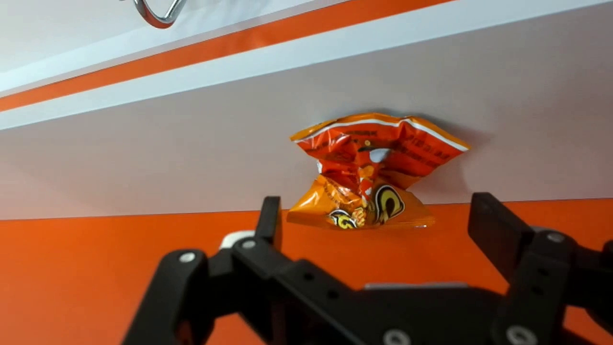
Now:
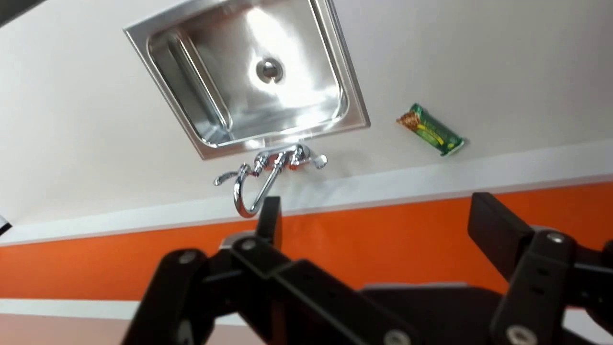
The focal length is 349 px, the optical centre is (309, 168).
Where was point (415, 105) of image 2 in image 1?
out of view
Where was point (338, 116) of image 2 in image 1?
out of view
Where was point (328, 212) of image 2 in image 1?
[269, 24]
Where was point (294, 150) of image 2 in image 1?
out of view
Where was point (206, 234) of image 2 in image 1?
[131, 71]
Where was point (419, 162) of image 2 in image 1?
out of view
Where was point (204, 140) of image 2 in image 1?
out of view
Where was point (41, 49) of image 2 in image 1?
out of view
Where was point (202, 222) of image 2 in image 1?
[125, 59]
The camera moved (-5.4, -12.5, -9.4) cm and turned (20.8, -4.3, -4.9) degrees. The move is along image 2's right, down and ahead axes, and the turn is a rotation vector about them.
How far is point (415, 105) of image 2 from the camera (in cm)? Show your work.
Same point in image 1: out of view, so can't triangulate
Depth ≈ 72.6 cm
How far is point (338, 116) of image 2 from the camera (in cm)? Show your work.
Same point in image 1: out of view, so can't triangulate
Depth ≈ 80.2 cm
